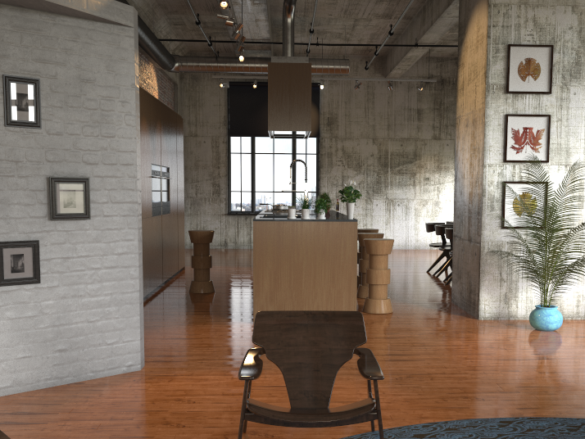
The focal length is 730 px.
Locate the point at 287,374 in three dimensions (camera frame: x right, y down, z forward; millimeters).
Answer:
(-29, 992, 4593)

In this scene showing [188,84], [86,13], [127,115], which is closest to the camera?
[86,13]

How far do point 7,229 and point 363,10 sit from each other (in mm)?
10956

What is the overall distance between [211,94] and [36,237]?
14535 millimetres

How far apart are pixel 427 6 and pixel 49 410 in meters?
11.3

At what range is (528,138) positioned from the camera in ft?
29.0

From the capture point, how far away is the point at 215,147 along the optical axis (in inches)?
786

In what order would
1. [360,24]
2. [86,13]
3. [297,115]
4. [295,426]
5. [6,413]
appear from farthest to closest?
[360,24]
[297,115]
[86,13]
[6,413]
[295,426]

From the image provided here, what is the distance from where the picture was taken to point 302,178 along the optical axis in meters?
20.1

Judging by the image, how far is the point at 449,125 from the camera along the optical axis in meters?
20.0

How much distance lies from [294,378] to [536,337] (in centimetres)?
422

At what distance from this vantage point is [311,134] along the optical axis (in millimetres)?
19862

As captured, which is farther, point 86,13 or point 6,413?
point 86,13

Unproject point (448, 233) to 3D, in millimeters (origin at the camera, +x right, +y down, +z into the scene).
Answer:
(2602, 238, 12008)

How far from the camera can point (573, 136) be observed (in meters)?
8.88

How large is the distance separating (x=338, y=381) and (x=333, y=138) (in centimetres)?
1443

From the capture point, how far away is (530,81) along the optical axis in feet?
29.0

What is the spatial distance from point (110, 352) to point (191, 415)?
142cm

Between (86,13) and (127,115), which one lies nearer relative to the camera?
(86,13)

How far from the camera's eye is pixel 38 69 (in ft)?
19.0

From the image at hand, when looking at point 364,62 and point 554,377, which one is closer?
point 554,377

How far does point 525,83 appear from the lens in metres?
8.83

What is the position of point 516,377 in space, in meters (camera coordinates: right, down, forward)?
(1.94, 1.36, 6.14)
